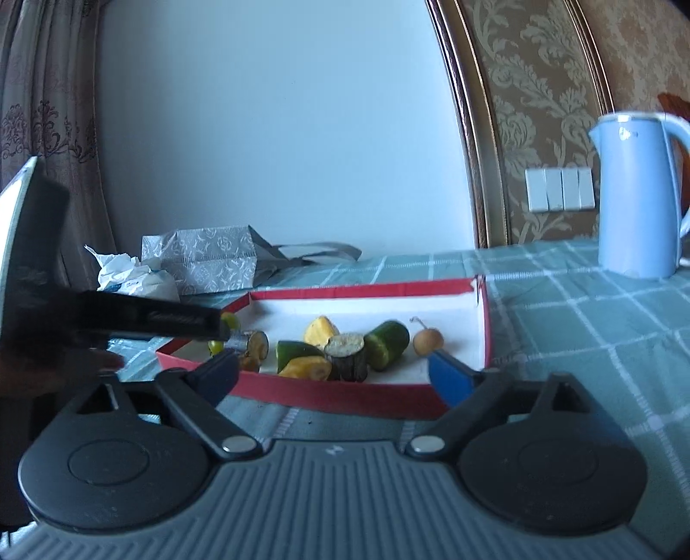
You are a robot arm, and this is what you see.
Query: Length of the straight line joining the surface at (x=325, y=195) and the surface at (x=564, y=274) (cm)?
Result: The actual distance between the surface at (x=325, y=195) and the surface at (x=564, y=274) is close to 58.3 cm.
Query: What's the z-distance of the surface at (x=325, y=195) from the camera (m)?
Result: The surface at (x=325, y=195) sits 0.793 m from the camera.
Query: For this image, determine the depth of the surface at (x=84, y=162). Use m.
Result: The surface at (x=84, y=162) lies at roughly 0.925 m from the camera.
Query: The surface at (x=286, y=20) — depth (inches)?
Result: In camera coordinates, the surface at (x=286, y=20) has a depth of 26.2 in.
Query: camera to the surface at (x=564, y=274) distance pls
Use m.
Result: The depth of the surface at (x=564, y=274) is 0.366 m.
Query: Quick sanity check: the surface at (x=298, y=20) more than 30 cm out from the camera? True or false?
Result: True
